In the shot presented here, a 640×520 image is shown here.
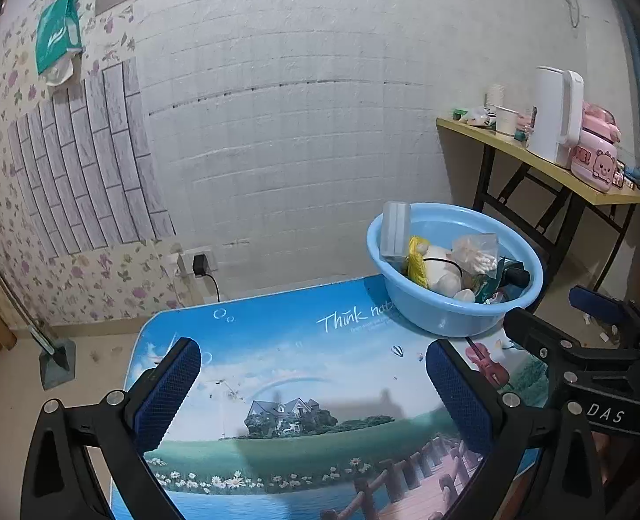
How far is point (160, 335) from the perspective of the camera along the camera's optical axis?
32.8cm

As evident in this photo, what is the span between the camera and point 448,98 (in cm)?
68.0

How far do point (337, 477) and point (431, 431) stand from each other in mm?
103

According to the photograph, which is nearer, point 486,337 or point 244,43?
point 486,337

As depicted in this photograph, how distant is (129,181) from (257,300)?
2.007 feet

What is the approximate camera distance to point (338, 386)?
0.269 metres

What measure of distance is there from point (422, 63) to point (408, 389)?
2.723 feet

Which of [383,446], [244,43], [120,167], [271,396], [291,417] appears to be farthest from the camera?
[120,167]

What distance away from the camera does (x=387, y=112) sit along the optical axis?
68.8cm

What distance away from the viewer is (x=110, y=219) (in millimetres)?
679

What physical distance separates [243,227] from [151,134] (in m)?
0.407

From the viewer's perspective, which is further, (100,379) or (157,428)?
(100,379)

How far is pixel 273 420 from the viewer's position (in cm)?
23.6

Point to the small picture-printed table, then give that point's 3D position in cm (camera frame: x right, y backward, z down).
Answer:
(293, 390), at (-2.8, -26.6, 14.0)

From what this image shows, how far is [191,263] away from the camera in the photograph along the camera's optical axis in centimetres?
84.5

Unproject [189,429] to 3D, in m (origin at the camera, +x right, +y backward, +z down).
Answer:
(-0.137, -0.220, 0.181)

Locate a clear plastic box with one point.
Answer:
(394, 232)

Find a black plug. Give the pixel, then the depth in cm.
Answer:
(201, 265), 80.0 cm

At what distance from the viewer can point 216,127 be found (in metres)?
0.621

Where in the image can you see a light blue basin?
(425, 306)

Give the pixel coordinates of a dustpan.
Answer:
(58, 364)

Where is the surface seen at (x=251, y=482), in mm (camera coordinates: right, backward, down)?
(-61, -179, 204)
